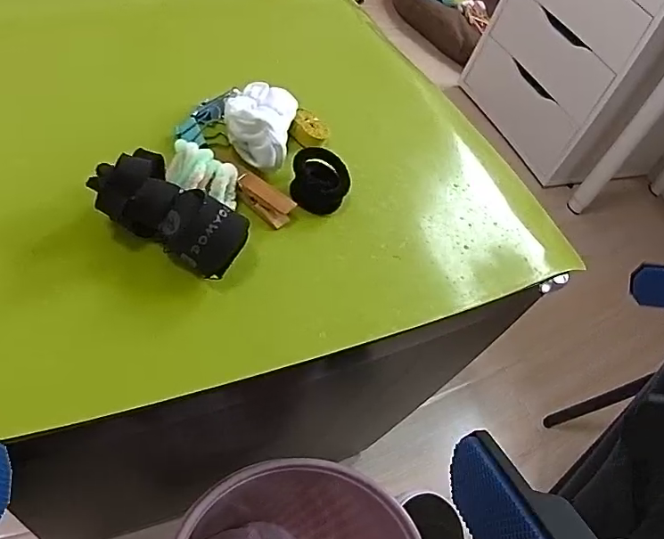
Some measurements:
**Question:** Tell me how far into the scene the surface at 1,365 sits, measured from the camera. Use millimetres.
**Answer:** 208 mm

**Question:** Next, the distance between the surface at 606,212 and the surface at 230,530. Use millimetres.
**Answer:** 1127 mm

**Question:** How far is the surface at 230,530 from where the picture was taken, in millimetres?
**Answer:** 514 mm

**Question:** Depth reading at the surface at 298,524, in millimetres?
**Answer:** 519 mm

**Question:** What is the distance between the camera and the surface at 657,207, in millimetres?
**Answer:** 1367 mm

**Question:** farther from camera: the surface at 120,278 or the surface at 606,212?
**Answer:** the surface at 606,212

**Question:** does the surface at 555,11 exceed 500 mm in distance from the camera
Answer yes or no.
**Answer:** yes

